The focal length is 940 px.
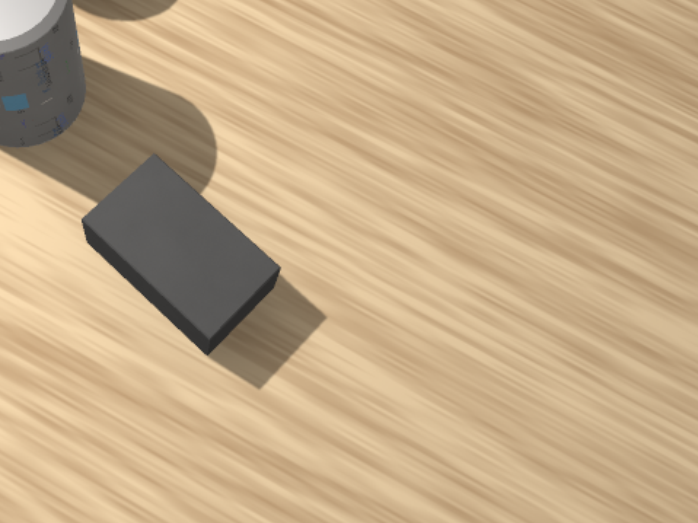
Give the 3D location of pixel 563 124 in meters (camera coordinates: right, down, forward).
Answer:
(0.129, -0.084, 0.584)

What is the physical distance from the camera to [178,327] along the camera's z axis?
496mm

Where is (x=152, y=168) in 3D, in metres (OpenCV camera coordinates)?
(-0.104, -0.049, 0.487)

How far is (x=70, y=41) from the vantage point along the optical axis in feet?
1.51

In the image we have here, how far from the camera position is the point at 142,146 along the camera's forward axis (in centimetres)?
53.0

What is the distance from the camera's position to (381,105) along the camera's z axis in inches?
22.30

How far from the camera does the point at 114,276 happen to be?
0.50 m

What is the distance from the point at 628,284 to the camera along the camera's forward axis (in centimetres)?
55.8

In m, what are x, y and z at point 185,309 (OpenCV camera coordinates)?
(-0.082, 0.024, 0.466)

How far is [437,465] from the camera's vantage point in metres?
0.50

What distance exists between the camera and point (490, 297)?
540 mm

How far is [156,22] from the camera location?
1.829 ft
